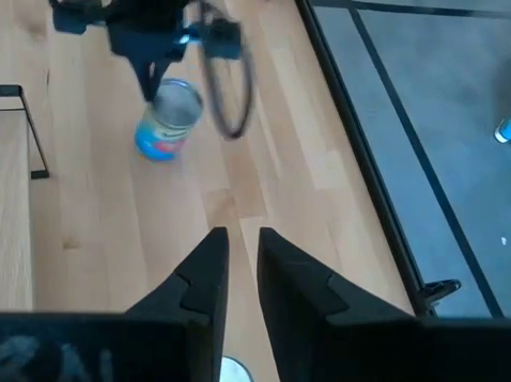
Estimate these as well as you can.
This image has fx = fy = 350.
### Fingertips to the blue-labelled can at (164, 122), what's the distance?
About 13.0 in.

